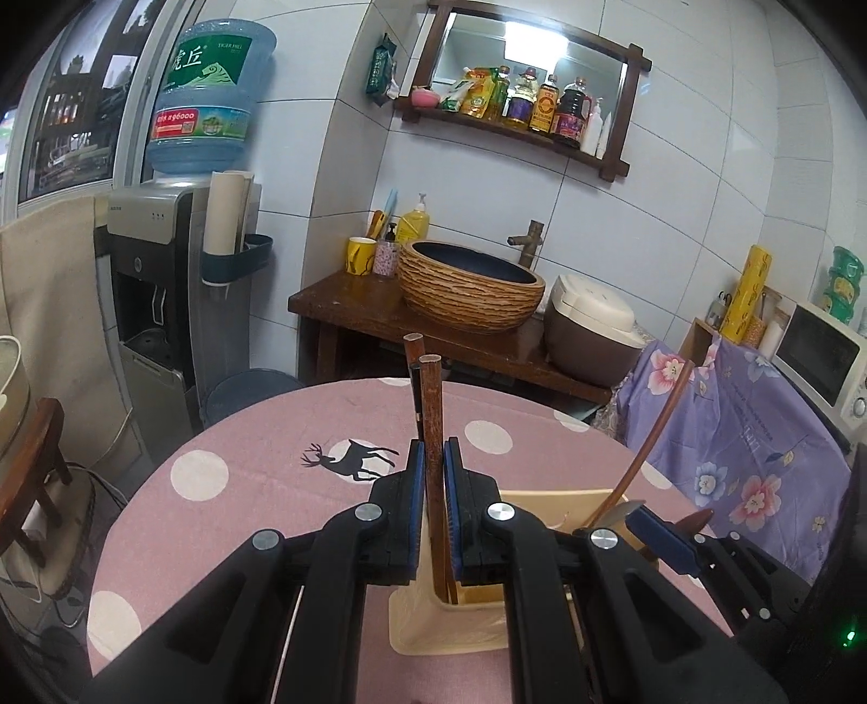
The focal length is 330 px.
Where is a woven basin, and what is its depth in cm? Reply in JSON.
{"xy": [471, 293], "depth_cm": 69.3}
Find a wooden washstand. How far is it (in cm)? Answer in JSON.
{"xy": [347, 304], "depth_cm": 76.7}
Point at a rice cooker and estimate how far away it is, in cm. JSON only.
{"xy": [590, 325], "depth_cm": 62.2}
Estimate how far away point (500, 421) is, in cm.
50.2
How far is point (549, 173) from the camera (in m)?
0.91
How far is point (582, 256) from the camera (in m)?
1.01
